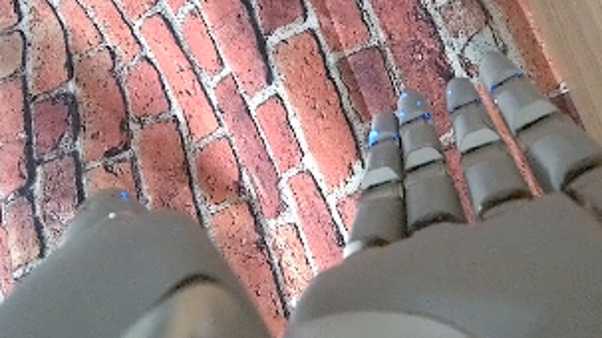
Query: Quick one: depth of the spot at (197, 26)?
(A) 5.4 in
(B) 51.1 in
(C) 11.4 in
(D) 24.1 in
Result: D
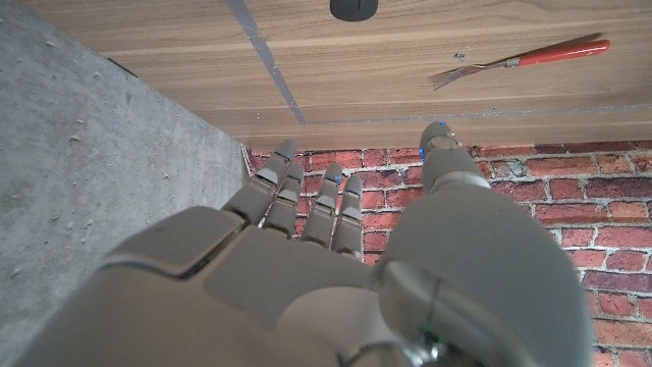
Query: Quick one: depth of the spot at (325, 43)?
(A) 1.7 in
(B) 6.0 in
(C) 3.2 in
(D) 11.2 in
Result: D
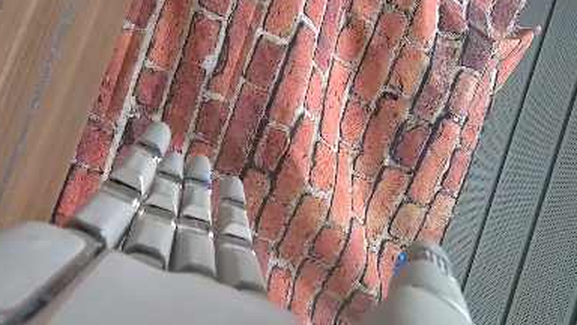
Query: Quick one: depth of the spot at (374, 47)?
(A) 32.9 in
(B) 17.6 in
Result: A
